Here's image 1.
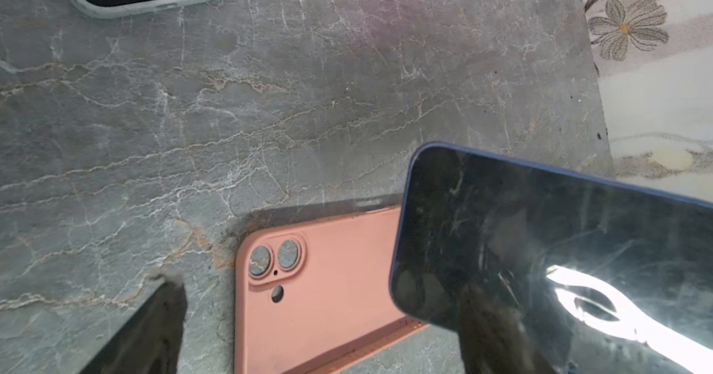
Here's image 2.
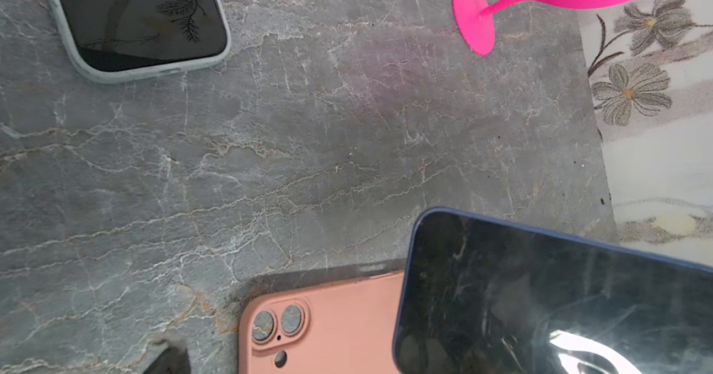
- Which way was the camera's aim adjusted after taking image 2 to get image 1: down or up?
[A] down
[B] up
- [A]
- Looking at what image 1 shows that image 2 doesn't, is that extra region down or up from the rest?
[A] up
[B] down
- [B]
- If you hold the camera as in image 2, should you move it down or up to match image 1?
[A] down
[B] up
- [A]
